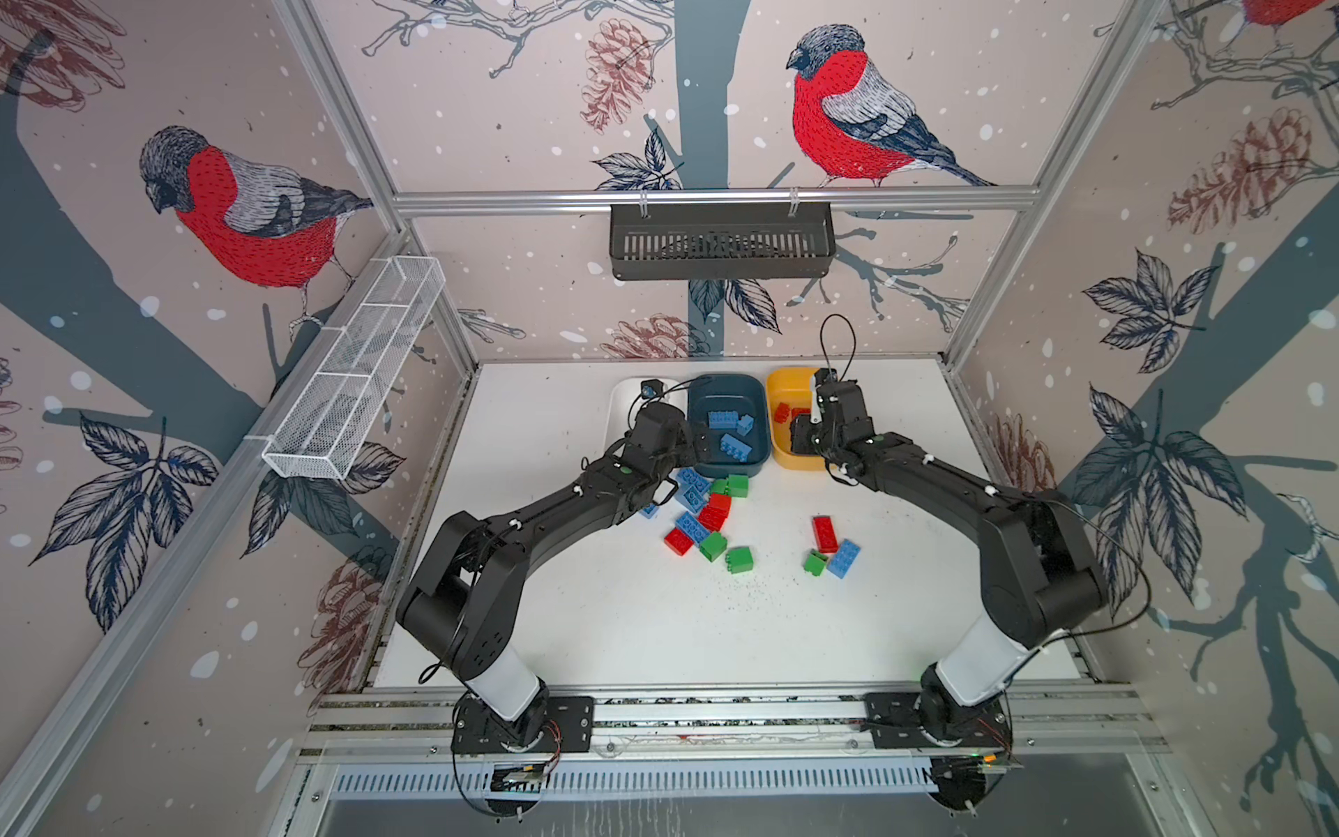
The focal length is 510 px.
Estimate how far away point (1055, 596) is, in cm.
47.3
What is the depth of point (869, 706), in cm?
75.5
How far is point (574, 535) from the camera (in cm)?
56.4
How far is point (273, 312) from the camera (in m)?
0.70
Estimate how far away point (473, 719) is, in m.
0.75
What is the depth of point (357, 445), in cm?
70.2
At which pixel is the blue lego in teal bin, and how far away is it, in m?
(720, 418), 1.098 m
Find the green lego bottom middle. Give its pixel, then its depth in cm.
(715, 544), 90.6 cm
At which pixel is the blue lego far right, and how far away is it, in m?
(840, 563), 0.895 m
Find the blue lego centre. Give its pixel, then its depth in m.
(689, 522), 0.945 m
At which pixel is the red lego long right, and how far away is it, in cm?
(827, 542), 91.4 cm
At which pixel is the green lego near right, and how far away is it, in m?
(814, 562), 0.882 m
